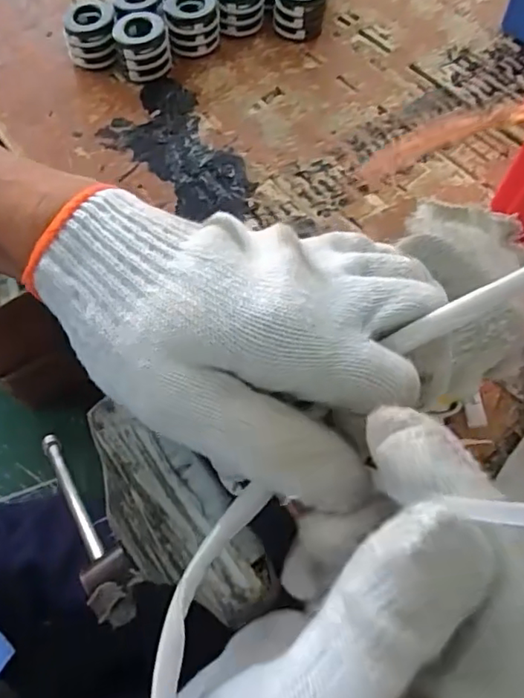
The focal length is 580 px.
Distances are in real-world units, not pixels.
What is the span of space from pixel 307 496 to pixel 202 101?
41.9 centimetres

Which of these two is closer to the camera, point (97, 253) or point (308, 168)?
point (97, 253)

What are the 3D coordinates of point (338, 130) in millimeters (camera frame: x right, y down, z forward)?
(63, -192, 499)

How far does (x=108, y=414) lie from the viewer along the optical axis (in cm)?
25.1

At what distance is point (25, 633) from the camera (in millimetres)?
405

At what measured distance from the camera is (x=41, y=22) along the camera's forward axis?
1.793 feet

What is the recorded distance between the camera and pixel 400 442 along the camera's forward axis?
0.17 m

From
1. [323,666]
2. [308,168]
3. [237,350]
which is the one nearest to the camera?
[323,666]

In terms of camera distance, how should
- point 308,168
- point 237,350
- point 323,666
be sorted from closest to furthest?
point 323,666 → point 237,350 → point 308,168

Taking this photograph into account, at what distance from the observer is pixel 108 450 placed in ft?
0.82

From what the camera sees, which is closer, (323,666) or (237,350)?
(323,666)

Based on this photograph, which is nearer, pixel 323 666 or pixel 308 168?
pixel 323 666

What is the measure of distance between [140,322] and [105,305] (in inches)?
0.64

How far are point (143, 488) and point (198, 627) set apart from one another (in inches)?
2.18

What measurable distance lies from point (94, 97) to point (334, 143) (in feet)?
0.74

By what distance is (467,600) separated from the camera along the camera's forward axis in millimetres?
155

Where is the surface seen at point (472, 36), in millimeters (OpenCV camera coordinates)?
(199, -305, 564)

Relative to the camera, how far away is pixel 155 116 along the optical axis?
49.5 centimetres

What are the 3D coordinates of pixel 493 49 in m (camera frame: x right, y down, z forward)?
(0.216, -0.290, 0.561)

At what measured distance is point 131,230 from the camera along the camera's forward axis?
8.06 inches

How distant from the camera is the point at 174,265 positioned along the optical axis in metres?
0.20

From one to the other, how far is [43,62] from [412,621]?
0.58 m

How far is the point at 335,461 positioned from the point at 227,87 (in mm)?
429
